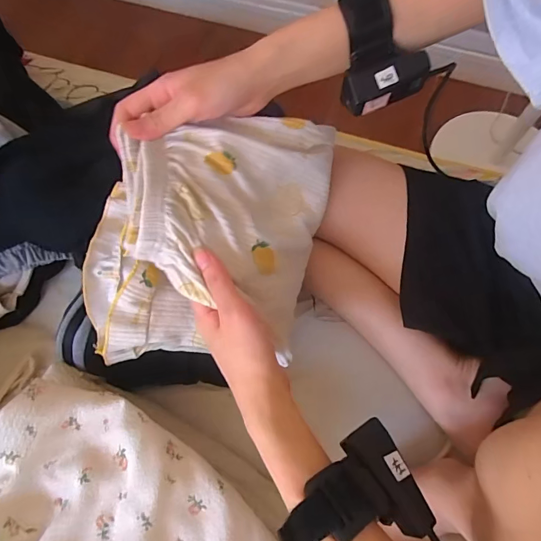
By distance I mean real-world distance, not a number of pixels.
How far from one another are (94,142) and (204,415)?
0.32m

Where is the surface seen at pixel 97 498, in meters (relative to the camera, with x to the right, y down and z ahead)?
(-0.135, 0.179, 0.302)

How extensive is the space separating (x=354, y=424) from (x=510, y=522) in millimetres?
264

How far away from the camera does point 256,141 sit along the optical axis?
0.33 m

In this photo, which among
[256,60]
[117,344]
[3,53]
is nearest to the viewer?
[256,60]

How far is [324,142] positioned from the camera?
0.37 metres

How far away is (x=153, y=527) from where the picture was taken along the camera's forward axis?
284 mm

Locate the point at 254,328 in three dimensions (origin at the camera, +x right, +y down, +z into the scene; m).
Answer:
(-0.012, 0.041, 0.274)

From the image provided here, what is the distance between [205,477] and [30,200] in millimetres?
313

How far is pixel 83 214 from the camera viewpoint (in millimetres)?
372

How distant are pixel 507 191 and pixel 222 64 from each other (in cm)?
23.8

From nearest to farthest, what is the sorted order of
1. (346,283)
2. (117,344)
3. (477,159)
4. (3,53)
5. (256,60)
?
(256,60)
(117,344)
(346,283)
(3,53)
(477,159)

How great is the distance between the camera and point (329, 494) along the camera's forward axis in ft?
0.70

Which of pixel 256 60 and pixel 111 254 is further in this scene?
pixel 111 254

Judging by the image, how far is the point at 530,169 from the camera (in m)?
0.25

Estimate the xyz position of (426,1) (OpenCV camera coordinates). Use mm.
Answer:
(125, -215, 309)

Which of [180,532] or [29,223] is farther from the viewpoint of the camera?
[29,223]

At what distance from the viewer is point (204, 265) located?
0.30 meters

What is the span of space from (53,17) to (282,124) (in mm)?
1459

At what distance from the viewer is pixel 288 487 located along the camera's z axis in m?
0.23

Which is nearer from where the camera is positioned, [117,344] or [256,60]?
[256,60]

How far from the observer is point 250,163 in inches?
13.26

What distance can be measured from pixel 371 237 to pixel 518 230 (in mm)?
166
